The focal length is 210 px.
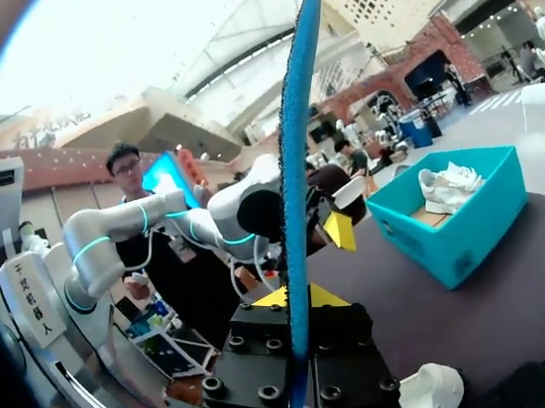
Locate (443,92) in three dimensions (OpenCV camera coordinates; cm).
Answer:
(473.7, -331.7, 382.8)

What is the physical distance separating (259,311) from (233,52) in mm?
7846

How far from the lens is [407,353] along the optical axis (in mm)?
212

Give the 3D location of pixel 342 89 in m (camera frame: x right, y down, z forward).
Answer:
(2.150, -3.765, 5.796)

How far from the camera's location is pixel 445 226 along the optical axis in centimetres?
22.8

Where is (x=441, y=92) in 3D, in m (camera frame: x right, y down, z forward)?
(4.700, -3.327, 3.880)

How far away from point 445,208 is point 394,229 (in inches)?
6.77

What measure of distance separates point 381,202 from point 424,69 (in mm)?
6522

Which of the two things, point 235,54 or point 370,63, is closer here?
point 370,63

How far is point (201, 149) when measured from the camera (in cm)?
707.8

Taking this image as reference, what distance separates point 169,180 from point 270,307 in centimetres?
162.5

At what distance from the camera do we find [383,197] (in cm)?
58.1

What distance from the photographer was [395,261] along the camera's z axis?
0.45 metres

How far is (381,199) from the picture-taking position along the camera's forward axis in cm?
58.3

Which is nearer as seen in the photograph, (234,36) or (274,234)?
(274,234)

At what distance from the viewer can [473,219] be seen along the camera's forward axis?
0.22 metres

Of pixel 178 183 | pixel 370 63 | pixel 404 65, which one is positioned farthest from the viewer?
pixel 370 63

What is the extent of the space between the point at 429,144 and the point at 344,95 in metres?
3.43

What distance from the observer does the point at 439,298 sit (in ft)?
0.84

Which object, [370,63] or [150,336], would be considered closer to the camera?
[150,336]

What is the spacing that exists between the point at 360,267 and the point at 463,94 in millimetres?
6564

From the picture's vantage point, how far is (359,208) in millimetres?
1701

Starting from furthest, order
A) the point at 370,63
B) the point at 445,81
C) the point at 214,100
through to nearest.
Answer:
the point at 214,100, the point at 370,63, the point at 445,81
